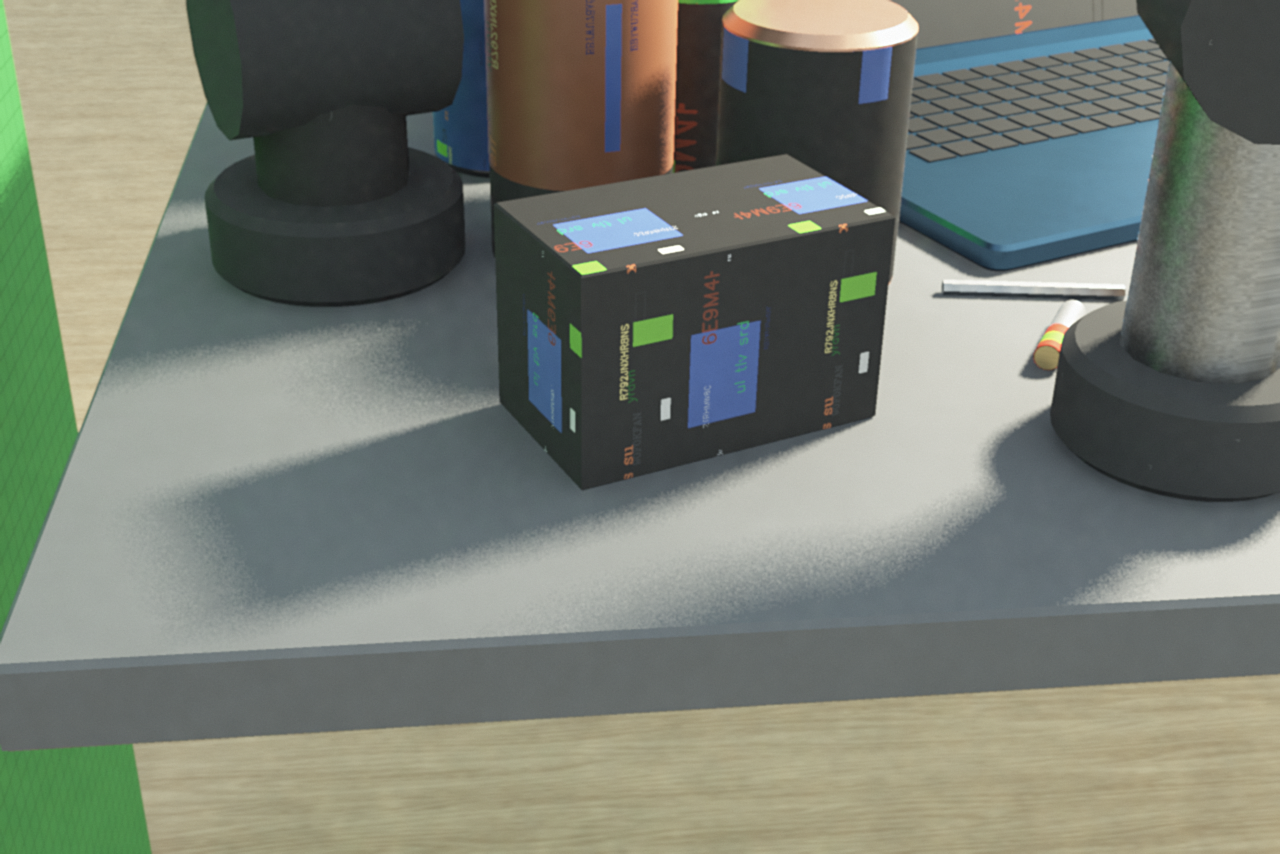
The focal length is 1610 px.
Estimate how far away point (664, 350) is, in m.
0.50
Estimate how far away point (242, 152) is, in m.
0.78
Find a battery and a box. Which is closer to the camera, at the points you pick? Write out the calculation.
Battery: at (1054, 334), depth ≈ 59.5 cm
Box: at (689, 314), depth ≈ 50.1 cm
Compare the depths: 50.1 < 59.5
Answer: box
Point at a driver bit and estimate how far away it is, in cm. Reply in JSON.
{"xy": [1033, 290], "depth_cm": 64.7}
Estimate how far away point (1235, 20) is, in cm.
44.4
